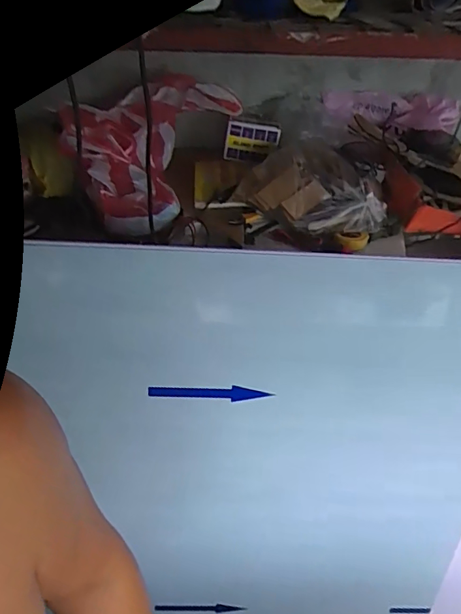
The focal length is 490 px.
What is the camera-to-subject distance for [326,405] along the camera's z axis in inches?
36.25

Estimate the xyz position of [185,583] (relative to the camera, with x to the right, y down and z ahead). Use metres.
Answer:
(-0.104, 0.634, 1.117)

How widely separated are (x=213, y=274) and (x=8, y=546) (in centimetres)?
52.8

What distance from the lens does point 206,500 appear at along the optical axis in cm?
100.0

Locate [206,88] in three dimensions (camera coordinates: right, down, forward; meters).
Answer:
(-0.047, -0.430, 0.955)

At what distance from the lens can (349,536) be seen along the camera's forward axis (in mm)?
1106

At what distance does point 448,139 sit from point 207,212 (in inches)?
20.14

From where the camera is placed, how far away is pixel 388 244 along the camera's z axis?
888 millimetres

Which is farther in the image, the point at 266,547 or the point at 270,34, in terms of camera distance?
the point at 266,547

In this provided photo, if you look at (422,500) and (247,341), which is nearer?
(247,341)

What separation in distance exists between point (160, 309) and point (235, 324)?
0.404 feet

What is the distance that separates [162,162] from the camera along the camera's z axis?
0.976 meters

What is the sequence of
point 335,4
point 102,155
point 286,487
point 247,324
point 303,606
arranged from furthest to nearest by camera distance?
1. point 303,606
2. point 286,487
3. point 102,155
4. point 247,324
5. point 335,4

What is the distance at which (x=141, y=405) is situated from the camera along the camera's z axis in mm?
877

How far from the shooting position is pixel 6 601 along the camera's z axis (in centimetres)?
24.5

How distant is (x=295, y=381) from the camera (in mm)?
886

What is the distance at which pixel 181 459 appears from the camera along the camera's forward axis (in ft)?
3.075

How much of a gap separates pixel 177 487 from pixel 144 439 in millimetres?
136

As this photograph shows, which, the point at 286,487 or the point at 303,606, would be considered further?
the point at 303,606

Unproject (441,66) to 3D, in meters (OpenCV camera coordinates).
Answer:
(0.446, -0.508, 1.028)

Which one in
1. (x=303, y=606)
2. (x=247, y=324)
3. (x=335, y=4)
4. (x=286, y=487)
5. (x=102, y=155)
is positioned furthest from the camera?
(x=303, y=606)

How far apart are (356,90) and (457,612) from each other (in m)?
1.296

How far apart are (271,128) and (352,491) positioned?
77.8 cm
